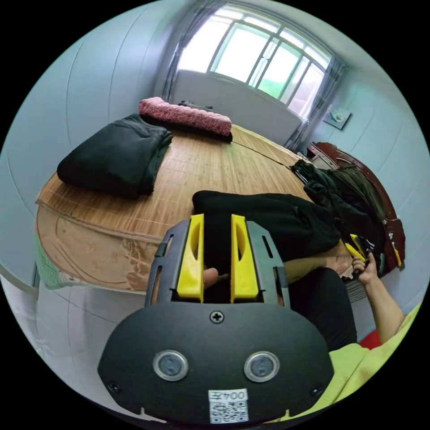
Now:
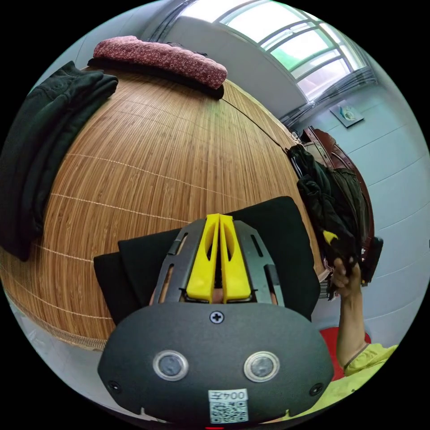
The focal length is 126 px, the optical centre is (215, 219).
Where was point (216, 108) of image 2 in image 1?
[230, 148]
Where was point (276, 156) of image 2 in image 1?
[280, 171]
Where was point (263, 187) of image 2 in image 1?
[270, 188]
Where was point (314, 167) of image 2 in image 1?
[316, 172]
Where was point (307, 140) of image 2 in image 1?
[312, 155]
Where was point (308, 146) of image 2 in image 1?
[314, 161]
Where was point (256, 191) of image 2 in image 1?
[265, 190]
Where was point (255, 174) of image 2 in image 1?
[263, 181]
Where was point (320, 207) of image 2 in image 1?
[328, 200]
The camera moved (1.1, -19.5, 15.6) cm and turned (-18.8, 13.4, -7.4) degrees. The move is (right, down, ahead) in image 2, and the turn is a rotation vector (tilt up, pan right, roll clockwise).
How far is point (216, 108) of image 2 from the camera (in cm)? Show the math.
In image 1: (230, 148)
Lens distortion: too large to triangulate
Estimated depth ≈ 38.0 cm
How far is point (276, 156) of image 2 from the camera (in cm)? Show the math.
In image 1: (280, 171)
Lens distortion: too large to triangulate
Estimated depth ≈ 55.2 cm
